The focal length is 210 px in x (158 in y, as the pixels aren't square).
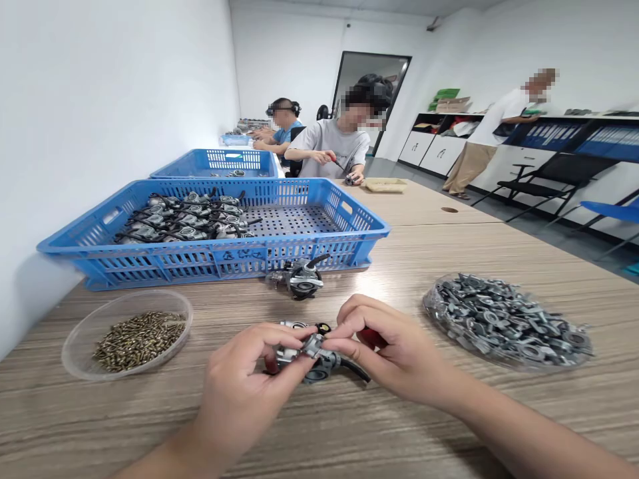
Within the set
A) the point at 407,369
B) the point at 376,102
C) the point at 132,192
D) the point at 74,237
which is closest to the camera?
the point at 407,369

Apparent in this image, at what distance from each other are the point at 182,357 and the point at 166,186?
59.3cm

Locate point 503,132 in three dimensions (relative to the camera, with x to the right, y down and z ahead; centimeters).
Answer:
(195.7, -153.8, 259.1)

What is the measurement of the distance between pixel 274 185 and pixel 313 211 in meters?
0.18

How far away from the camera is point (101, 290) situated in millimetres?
346

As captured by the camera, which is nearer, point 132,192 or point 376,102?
point 132,192

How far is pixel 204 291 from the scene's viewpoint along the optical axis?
0.38 metres

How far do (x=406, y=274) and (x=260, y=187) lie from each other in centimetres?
54.8

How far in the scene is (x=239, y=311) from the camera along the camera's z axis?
1.169 ft

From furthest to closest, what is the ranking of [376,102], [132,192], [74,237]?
[376,102] > [132,192] > [74,237]

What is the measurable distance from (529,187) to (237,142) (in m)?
3.50

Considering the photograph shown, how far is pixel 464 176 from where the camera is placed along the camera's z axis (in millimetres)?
3134

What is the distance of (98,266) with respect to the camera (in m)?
0.31

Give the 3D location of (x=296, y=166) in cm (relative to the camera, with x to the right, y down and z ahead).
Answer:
(-18.8, -75.1, 162.0)

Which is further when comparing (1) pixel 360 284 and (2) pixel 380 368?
(1) pixel 360 284

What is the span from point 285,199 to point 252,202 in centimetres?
12.2

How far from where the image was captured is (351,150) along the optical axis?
4.530 ft

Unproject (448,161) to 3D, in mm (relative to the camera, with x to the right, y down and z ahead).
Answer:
(2266, -1857, 4167)

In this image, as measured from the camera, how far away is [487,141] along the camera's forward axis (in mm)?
2648

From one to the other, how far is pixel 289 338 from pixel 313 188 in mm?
649

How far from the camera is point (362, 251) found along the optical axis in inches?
18.48

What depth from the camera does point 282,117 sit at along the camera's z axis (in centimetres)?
154.8

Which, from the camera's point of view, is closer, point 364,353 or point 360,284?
point 364,353
